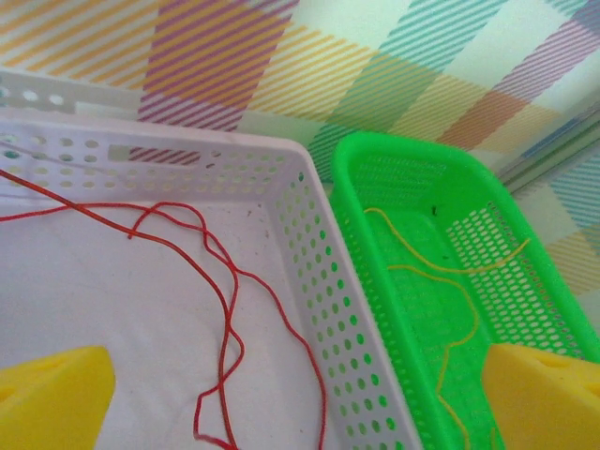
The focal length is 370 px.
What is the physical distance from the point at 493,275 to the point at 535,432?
408mm

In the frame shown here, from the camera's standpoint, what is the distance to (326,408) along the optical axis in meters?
0.298

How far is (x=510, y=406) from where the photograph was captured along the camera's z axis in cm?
8.3

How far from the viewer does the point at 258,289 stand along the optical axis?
0.326 meters

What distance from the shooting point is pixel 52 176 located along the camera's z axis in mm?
260

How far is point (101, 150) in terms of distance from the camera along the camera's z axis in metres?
0.254

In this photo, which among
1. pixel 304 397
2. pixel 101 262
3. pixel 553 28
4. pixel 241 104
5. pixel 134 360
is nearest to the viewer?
pixel 134 360

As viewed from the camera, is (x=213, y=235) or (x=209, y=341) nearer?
(x=209, y=341)

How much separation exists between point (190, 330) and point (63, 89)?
0.652 feet

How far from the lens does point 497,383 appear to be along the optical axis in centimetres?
8.9

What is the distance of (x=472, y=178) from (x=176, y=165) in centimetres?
34.7

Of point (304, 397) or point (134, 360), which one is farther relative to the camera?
point (304, 397)

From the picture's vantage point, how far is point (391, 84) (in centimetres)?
35.4

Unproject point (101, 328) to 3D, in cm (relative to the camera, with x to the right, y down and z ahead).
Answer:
(-13.4, 7.1, 25.3)

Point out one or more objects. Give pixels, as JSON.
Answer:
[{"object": "red wire", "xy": [229, 323]}]

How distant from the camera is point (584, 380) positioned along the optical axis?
0.232ft

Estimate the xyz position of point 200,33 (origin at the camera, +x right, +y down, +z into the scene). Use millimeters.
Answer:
(-66, -134, 254)

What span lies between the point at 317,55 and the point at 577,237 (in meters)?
0.523
